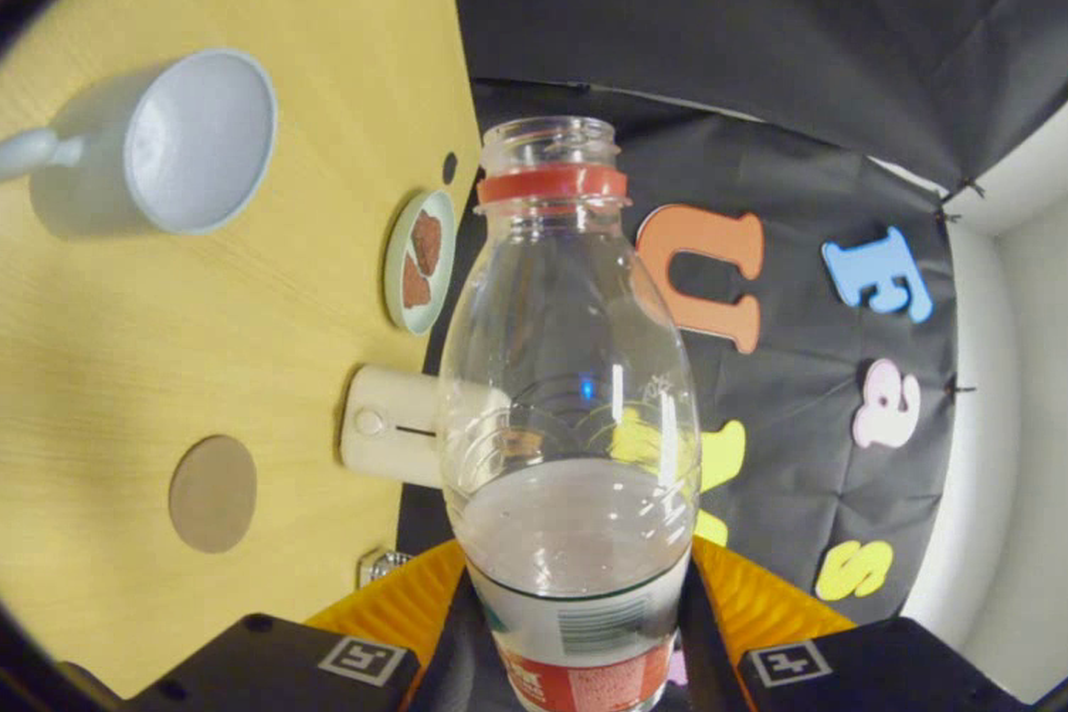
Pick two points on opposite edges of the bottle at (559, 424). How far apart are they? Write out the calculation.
Actual span ≈ 5.9 cm
Edge pixels: (437, 437), (695, 411)
Apparent span = √((695 - 437)² + (437 - 411)²) = 259 px
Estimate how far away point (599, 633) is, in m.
0.10
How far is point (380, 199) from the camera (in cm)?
50.1
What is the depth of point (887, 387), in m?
1.02
